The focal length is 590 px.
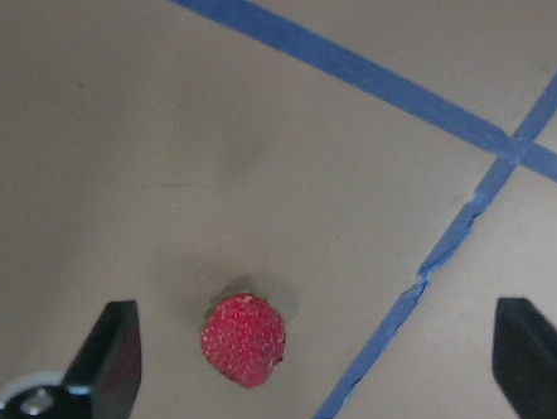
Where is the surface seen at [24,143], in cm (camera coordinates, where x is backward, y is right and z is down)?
(-18.5, -8.0, -2.1)

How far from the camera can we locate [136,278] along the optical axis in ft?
0.72

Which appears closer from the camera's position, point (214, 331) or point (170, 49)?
point (170, 49)

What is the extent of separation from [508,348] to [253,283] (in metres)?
0.11

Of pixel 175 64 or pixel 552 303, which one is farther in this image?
pixel 552 303

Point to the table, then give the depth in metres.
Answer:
(48, 95), 0.178 metres

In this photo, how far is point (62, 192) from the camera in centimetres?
19.6

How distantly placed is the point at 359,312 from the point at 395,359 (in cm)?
3.4

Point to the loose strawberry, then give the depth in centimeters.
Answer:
(245,338), 21.3 centimeters

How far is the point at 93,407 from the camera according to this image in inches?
4.39

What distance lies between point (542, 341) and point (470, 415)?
0.19 metres

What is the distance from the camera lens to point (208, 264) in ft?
0.72

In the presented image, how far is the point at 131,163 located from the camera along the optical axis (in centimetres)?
19.5

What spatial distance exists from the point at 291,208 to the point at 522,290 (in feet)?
0.37

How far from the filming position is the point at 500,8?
0.19 metres

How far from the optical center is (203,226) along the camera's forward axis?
0.21 m

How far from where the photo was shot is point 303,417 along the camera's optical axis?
0.27m

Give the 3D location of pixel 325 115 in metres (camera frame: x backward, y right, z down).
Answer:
(-0.198, 0.016, -0.032)

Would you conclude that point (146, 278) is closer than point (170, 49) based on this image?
No
